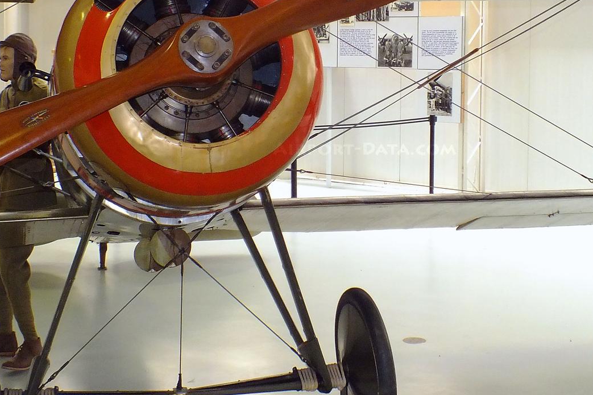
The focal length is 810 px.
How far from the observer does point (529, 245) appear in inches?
291

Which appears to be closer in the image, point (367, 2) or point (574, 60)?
point (367, 2)

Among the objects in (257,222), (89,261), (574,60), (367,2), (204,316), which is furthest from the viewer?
(574,60)

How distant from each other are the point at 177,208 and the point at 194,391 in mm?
714

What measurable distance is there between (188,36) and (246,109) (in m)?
0.32

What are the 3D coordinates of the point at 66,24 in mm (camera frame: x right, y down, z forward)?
(-666, -505, 2400)

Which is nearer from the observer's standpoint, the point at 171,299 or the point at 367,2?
the point at 367,2

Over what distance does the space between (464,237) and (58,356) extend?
446 centimetres

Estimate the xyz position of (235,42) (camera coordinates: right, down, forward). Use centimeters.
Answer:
(-16, -42, 221)

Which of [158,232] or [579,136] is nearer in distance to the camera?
[158,232]

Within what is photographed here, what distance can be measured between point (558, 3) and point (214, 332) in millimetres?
2662

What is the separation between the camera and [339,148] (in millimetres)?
12092

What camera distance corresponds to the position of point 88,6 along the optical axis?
92.6 inches

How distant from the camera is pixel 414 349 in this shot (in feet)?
14.4

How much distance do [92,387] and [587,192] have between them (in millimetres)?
2520

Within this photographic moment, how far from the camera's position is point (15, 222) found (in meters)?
3.31

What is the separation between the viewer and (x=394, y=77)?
1137 centimetres

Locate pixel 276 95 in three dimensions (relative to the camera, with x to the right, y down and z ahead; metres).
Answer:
(-0.06, -0.30, 2.40)

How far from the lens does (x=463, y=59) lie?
12.4 ft

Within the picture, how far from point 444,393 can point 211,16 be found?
85.2 inches

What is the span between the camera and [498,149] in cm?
1035

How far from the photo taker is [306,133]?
244 cm

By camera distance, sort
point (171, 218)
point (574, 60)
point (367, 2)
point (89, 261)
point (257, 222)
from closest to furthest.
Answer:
point (367, 2)
point (171, 218)
point (257, 222)
point (89, 261)
point (574, 60)
